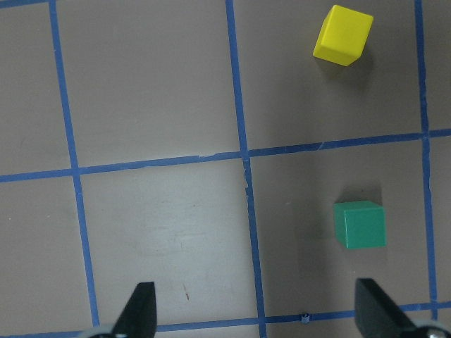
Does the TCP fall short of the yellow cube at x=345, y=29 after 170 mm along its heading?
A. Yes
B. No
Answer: A
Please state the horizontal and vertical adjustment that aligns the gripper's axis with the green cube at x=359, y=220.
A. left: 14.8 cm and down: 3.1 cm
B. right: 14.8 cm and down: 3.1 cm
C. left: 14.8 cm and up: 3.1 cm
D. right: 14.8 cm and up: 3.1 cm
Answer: B
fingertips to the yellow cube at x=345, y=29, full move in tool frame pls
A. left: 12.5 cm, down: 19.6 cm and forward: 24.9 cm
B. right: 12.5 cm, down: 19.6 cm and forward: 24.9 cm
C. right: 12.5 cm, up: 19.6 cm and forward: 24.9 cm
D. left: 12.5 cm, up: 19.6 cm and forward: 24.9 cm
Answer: C
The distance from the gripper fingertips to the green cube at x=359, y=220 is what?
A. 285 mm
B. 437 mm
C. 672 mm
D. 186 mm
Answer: A
